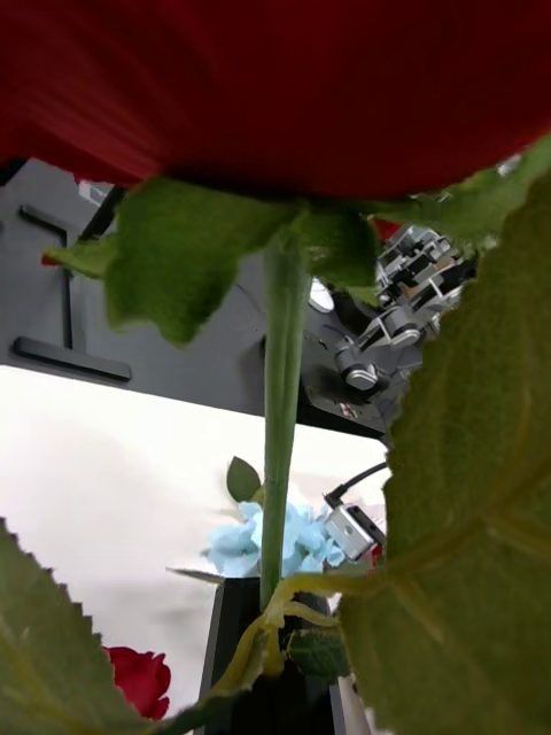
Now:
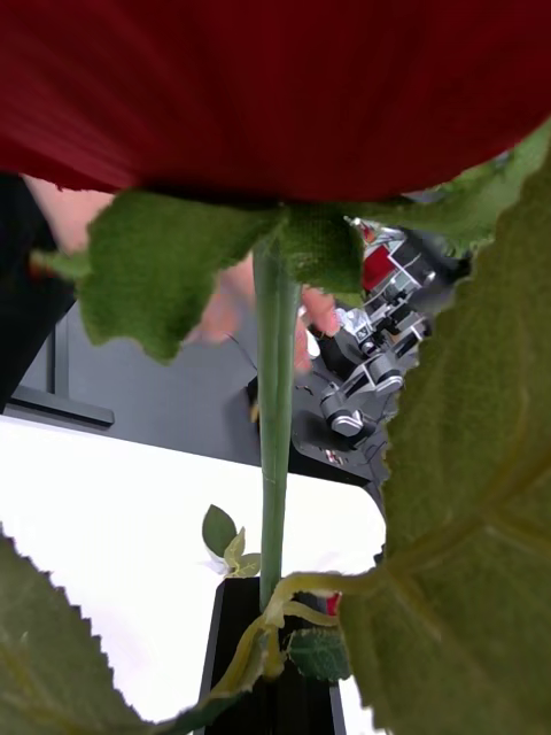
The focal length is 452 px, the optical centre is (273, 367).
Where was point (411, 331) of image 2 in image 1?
[429, 283]
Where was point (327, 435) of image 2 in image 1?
[342, 389]
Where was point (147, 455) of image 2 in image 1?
[170, 408]
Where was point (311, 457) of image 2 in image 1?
[325, 410]
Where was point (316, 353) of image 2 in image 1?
[330, 306]
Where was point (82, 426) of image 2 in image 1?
[100, 381]
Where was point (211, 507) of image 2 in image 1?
[234, 458]
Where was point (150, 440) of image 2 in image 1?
[167, 394]
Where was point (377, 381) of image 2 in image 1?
[392, 335]
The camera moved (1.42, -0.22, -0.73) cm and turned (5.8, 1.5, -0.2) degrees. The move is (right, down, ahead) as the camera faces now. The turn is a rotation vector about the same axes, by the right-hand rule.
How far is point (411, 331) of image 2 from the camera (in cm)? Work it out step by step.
Match in image 1: (429, 283)
Lens distortion: small
Corrected for the turn = (429, 283) rotated by (-5.8, -1.5, 0.2) degrees = (414, 331)
Disparity in x = 414 - 411 = 3 px, too small to triangulate
Estimated depth ≈ 229.6 cm
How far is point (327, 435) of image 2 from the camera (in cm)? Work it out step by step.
Match in image 1: (342, 389)
Lens distortion: small
Corrected for the turn = (342, 389) rotated by (-5.8, -1.5, 0.2) degrees = (330, 435)
Disparity in x = 330 - 327 = 3 px, too small to triangulate
Estimated depth ≈ 249.7 cm
